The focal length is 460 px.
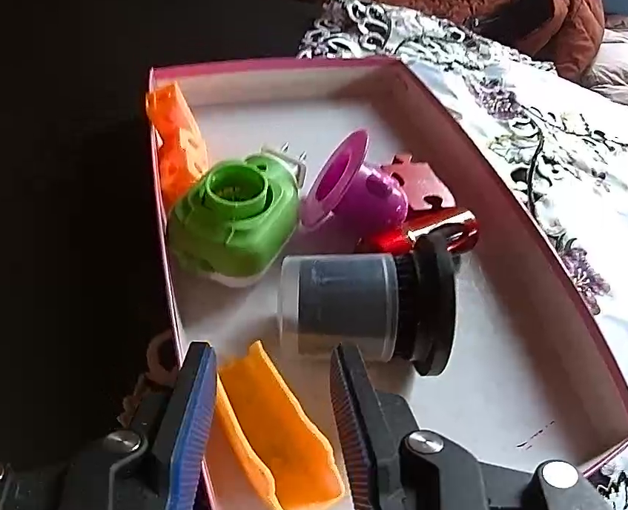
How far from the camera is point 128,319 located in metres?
0.196

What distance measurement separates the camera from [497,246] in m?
0.253

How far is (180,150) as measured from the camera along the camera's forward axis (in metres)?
0.230

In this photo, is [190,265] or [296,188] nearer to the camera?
[190,265]

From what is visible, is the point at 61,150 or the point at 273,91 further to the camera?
the point at 273,91

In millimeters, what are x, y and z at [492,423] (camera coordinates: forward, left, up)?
(189, -83, -77)

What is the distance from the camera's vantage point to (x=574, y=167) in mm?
342

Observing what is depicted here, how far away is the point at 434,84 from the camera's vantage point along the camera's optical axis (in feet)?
1.213

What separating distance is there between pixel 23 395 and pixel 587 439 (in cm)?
26.7

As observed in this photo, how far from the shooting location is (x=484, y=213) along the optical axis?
26.2 cm

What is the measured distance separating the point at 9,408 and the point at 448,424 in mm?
193

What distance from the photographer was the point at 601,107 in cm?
44.6

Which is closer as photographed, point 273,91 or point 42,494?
point 42,494

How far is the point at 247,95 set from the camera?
11.93 inches

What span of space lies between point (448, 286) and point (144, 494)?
0.131 metres

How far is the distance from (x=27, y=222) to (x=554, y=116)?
0.453 metres

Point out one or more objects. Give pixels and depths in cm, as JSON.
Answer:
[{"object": "black lid", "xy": [436, 305], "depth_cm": 16.9}, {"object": "purple funnel", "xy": [357, 184], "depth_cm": 21.8}, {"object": "green round gadget", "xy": [232, 221], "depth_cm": 19.1}, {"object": "pink-rimmed box", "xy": [499, 235], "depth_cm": 25.3}, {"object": "red cylinder", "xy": [462, 230], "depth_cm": 23.3}]

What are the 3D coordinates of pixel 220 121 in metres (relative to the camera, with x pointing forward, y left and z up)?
(0.288, 0.061, 0.088)
